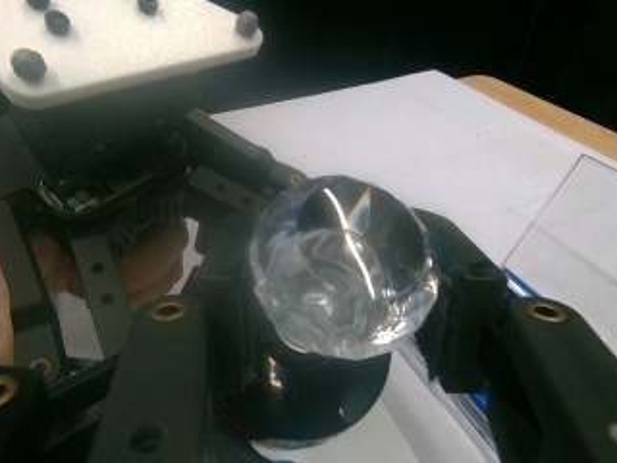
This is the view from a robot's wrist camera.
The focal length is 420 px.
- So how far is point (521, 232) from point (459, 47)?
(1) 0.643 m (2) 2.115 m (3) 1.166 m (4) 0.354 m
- (3)
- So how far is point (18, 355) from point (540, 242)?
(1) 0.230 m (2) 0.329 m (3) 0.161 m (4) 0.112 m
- (2)
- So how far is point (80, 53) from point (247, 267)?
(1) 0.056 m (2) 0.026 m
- (1)
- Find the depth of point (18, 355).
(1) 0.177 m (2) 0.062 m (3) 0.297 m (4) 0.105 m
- (4)
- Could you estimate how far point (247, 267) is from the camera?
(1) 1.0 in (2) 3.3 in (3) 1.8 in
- (2)
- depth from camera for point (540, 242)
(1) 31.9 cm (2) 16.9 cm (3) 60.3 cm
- (1)
